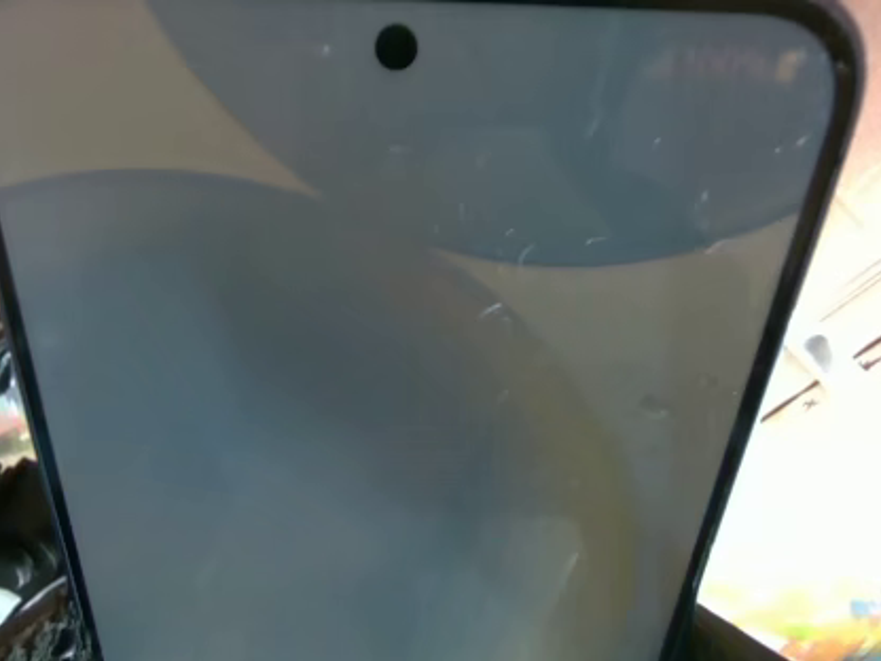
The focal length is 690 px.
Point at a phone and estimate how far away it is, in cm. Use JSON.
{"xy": [401, 234], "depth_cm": 6.2}
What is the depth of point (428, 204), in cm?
6.1
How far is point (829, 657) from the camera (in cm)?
126.0
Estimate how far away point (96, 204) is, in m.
0.062
